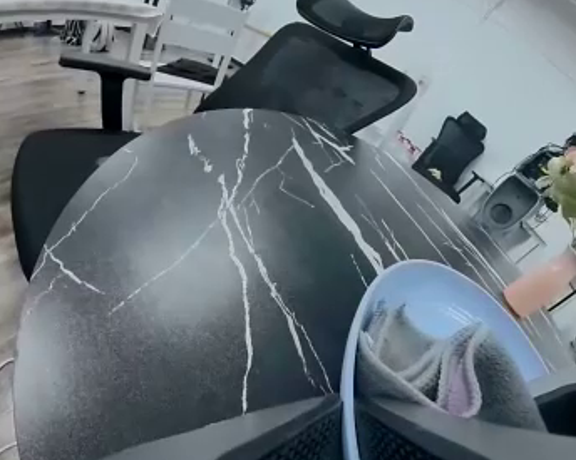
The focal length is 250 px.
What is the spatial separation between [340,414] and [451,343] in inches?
2.22

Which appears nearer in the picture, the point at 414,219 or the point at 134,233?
the point at 134,233

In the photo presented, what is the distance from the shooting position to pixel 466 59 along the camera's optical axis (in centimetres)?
198.4

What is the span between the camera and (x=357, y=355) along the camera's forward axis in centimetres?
10.3

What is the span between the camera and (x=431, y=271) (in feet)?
0.531

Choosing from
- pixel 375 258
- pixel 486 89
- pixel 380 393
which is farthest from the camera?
pixel 486 89

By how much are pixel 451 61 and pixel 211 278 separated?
10.310 ft

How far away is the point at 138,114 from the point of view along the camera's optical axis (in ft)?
4.688

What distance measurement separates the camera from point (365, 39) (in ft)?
1.797

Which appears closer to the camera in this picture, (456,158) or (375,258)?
(375,258)

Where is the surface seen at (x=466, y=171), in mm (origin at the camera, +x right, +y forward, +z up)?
(1736, 2135, 650)

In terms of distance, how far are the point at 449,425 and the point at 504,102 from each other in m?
3.011

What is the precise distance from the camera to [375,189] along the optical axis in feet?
1.128

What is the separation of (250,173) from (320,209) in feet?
0.236

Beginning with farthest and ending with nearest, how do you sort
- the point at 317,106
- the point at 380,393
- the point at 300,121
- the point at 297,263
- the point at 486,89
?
the point at 486,89
the point at 317,106
the point at 300,121
the point at 297,263
the point at 380,393

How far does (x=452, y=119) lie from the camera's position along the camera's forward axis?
2.057 m

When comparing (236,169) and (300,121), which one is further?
(300,121)

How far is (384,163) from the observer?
48.1 centimetres

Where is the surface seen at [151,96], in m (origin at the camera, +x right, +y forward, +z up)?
(-0.679, 1.168, 0.661)

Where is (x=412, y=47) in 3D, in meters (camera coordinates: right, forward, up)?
(1.239, 2.295, 2.051)

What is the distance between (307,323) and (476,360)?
9.0cm

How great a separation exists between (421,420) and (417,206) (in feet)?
1.229

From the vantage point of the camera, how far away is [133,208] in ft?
0.492
